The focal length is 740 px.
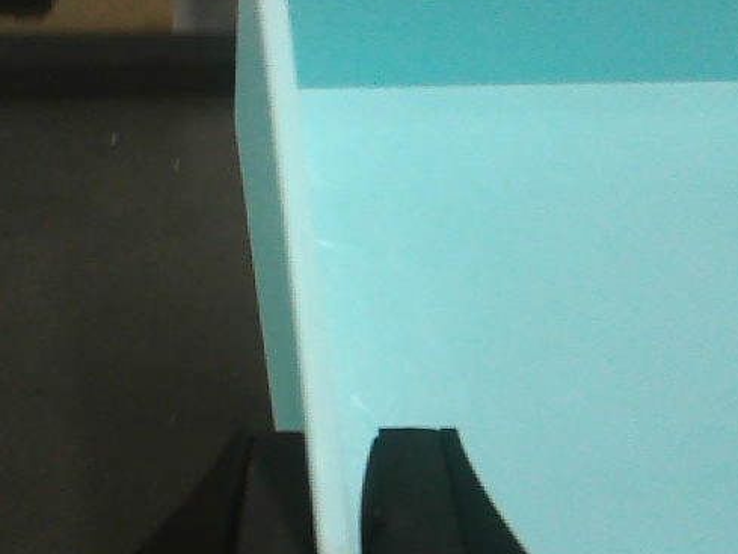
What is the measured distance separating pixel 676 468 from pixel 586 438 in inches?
1.05

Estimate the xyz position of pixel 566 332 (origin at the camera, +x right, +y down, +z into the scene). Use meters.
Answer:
(0.057, 0.016, 0.218)

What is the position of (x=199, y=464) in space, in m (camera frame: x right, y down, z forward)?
(-0.119, 0.132, 0.525)

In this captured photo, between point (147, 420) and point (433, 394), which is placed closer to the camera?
point (433, 394)

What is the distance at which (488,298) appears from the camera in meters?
0.22

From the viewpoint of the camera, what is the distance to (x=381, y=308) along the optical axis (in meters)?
0.22

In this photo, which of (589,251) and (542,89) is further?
(542,89)

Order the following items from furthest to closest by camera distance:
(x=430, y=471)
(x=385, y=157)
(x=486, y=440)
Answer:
(x=385, y=157) > (x=486, y=440) > (x=430, y=471)

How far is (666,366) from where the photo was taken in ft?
0.73

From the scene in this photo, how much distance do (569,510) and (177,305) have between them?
0.46 m

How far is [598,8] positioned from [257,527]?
20.0 cm

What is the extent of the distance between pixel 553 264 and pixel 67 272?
0.49 m

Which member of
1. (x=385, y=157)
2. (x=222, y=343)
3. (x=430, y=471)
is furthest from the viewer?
(x=222, y=343)

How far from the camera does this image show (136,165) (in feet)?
2.29

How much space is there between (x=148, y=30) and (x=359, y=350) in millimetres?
619

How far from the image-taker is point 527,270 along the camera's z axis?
0.22 m

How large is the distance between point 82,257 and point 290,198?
55.3cm

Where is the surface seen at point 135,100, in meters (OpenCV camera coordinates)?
(-0.235, -0.178, 0.741)

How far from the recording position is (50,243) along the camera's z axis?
0.63 meters

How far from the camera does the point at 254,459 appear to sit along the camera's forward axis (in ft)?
0.32

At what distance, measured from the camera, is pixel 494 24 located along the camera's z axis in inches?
8.97

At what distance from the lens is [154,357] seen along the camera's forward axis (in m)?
0.57

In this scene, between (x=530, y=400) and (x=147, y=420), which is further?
(x=147, y=420)
